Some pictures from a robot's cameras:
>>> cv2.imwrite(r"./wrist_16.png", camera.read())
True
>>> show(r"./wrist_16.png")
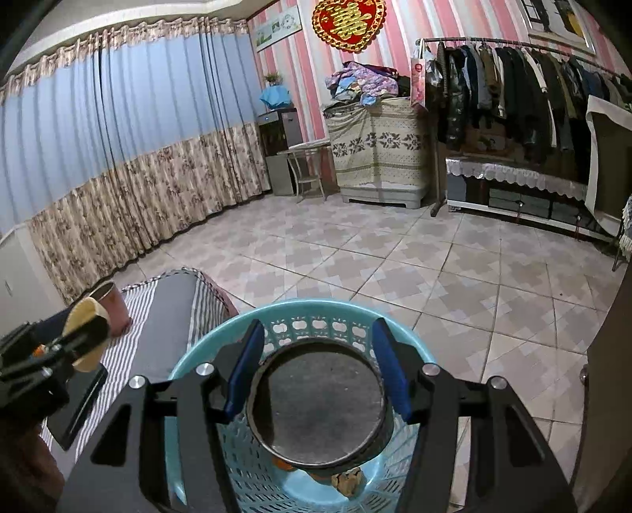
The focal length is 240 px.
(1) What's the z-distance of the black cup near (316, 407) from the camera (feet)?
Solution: 0.3 feet
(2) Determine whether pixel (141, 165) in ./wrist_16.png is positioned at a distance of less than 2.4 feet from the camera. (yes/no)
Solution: No
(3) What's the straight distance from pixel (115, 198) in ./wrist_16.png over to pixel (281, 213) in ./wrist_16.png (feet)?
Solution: 5.4 feet
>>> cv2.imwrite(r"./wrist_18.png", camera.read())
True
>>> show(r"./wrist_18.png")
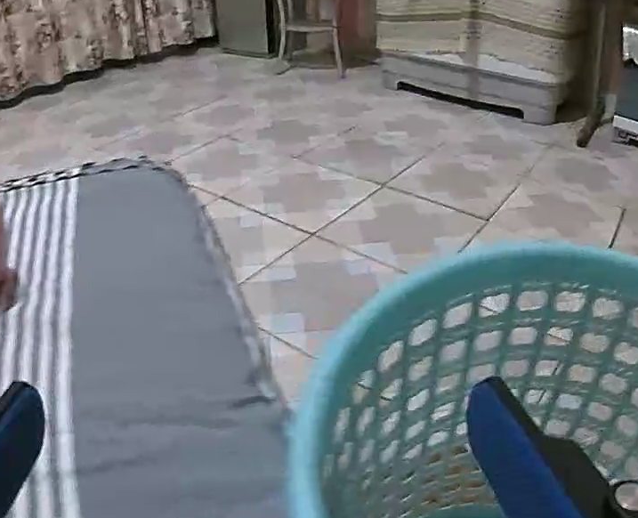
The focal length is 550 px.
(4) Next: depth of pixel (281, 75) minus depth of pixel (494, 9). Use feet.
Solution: 2.1 feet
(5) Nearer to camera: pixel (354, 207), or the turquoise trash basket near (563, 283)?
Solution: The turquoise trash basket near (563, 283)
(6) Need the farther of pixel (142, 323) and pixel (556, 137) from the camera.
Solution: Pixel (556, 137)
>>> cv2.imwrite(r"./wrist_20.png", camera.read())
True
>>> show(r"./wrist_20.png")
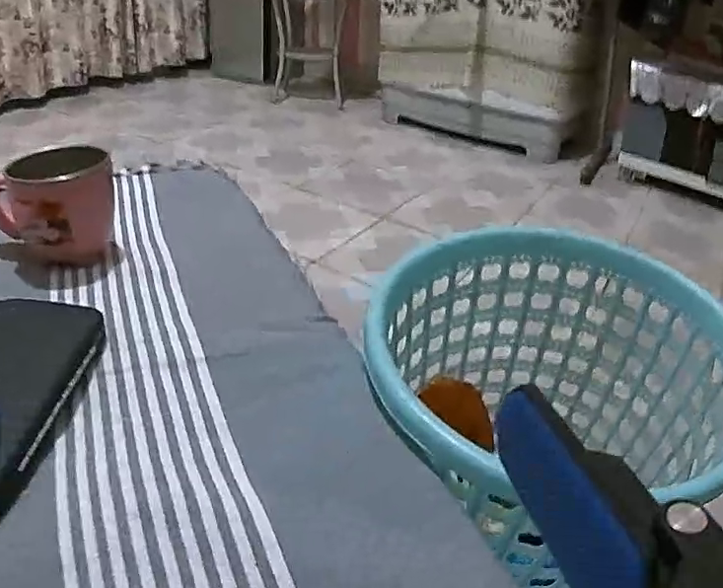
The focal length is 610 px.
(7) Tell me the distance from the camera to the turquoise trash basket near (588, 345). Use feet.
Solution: 1.5 feet
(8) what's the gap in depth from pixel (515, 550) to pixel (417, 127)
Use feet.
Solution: 6.6 feet
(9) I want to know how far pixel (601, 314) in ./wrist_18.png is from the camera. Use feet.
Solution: 0.9 feet
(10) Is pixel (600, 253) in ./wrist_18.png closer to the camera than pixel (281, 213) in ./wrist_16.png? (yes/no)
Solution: Yes
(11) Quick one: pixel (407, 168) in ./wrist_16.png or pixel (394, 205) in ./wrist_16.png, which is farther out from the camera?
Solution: Pixel (394, 205) in ./wrist_16.png
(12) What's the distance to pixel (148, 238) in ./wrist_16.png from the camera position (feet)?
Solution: 6.7 feet
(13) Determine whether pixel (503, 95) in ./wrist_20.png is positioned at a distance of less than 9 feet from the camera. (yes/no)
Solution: Yes
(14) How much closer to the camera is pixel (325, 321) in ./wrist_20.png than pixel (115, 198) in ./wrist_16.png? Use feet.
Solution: 4.2 feet
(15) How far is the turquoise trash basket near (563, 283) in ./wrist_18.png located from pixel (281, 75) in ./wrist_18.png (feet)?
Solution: 7.3 feet
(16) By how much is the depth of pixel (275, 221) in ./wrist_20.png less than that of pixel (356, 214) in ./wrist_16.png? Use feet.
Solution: 1.1 feet
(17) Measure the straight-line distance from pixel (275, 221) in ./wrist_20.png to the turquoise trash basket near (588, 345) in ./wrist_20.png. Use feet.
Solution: 3.8 feet
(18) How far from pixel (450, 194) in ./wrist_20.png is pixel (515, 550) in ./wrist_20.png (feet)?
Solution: 5.1 feet
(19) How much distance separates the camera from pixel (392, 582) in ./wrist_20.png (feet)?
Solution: 0.7 feet
